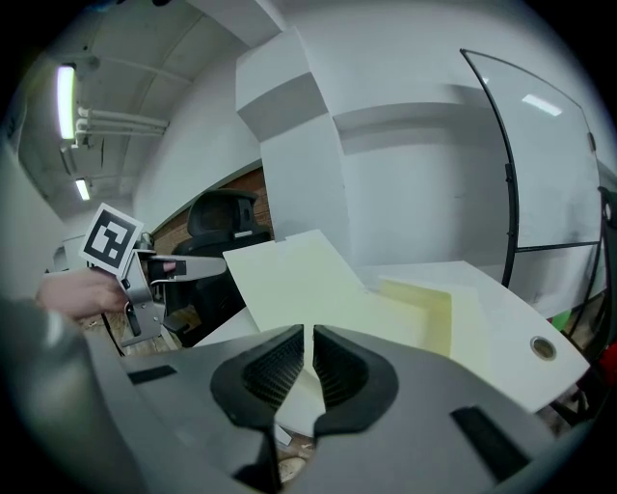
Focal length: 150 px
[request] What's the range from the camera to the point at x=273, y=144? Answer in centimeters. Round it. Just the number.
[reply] 64
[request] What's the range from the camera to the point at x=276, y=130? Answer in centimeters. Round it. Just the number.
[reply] 60
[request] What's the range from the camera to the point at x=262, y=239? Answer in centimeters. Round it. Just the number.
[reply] 71
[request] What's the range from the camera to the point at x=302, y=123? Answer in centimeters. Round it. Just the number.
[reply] 56
